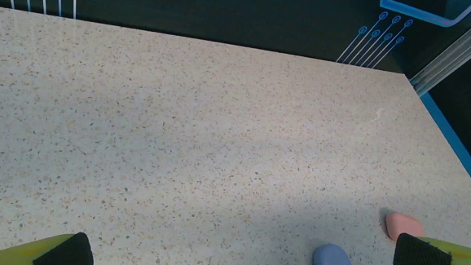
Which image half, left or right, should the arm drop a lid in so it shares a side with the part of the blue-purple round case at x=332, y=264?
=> Right
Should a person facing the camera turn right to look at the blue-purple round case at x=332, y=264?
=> No
